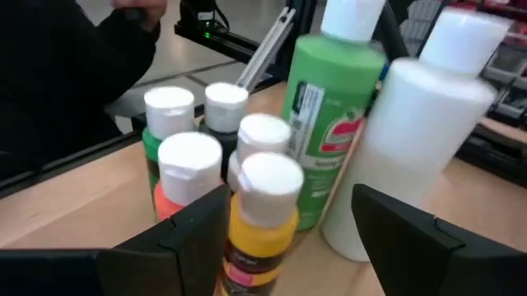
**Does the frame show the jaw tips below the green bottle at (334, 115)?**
yes

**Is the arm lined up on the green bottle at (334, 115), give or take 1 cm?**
no

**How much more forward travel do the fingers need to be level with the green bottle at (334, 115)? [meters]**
0.045

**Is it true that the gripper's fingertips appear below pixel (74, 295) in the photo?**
no

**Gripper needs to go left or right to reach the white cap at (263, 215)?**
left

